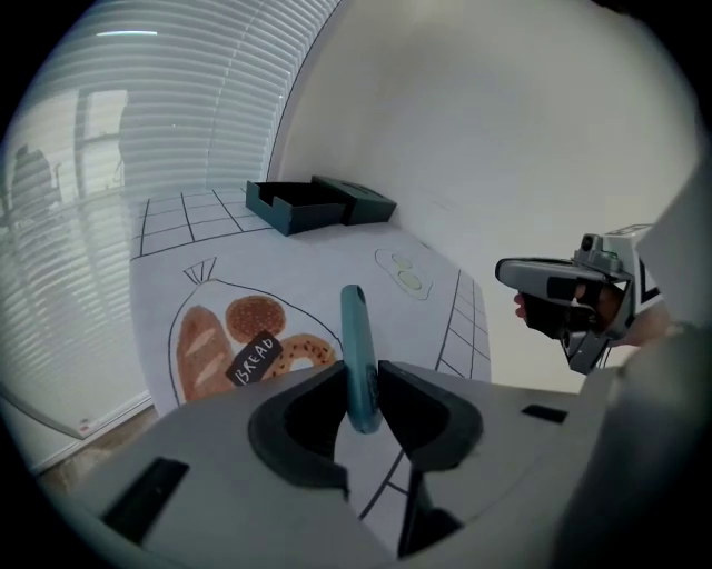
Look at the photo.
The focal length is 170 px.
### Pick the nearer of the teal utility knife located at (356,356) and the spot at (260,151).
That would be the teal utility knife located at (356,356).

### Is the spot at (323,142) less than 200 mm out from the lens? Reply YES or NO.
NO

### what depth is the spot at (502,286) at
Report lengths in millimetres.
About 416 mm.

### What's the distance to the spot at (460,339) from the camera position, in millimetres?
Around 217 mm.

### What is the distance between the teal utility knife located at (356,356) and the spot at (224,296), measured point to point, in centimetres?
That's roughly 13.1 cm.

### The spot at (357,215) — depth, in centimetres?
Looks like 37.0 cm.

